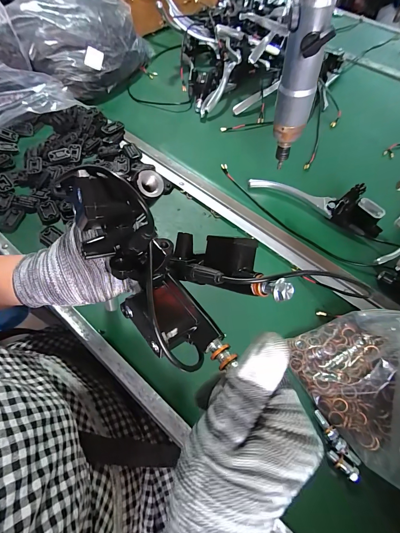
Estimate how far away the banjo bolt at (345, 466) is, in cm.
27.4
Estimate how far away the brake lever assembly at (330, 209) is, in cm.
44.3
